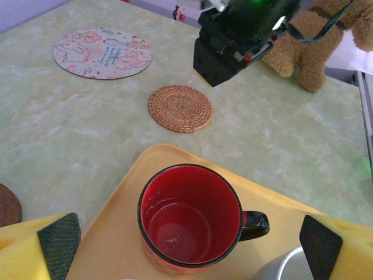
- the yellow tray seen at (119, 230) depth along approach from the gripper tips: 10.0 centimeters.
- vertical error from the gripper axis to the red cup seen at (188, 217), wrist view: Down by 13.6 centimeters.
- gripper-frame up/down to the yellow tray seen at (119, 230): Down by 13.7 centimeters.
